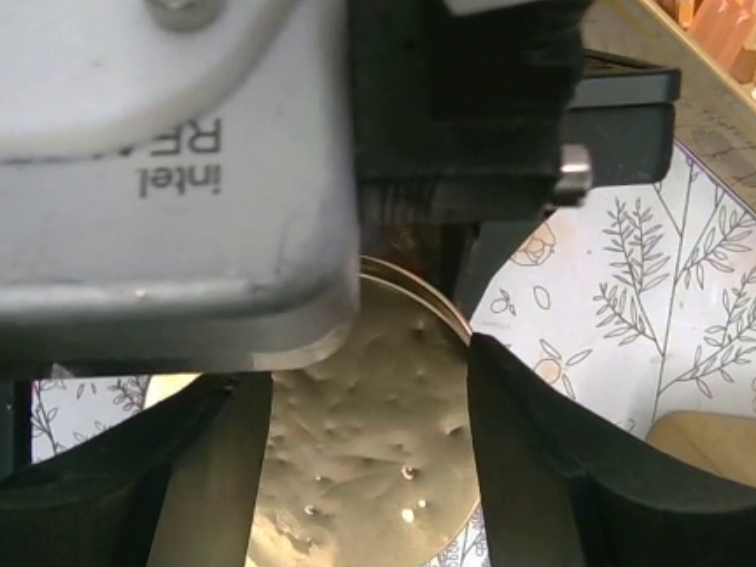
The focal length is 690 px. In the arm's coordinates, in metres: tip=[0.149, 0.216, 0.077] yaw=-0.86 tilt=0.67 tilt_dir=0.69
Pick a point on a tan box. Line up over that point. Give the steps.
Tan box: at (727, 132)
Spot straight below the gripper: (368, 347)
Error right in the picture ≈ 0.092 m
Error up in the picture ≈ 0.046 m
Picture right, in the arm's axes = (cos(yaw), sin(yaw)) = (cos(-0.86), sin(-0.86)) = (0.652, -0.758)
Picture up, in the arm's axes = (-sin(yaw), cos(yaw)) = (0.758, 0.652)
Move = error right × picture right + error up × picture up = 0.092 × (0.652, -0.758) + 0.046 × (0.758, 0.652) = (0.095, -0.040) m
Target = tip + move = (0.149, 0.216) + (0.095, -0.040) = (0.244, 0.176) m
Distance to move = √(0.095² + (-0.040)²) = 0.103 m
Already lined up (within 0.02 m)? 0.103 ≥ 0.02, so no
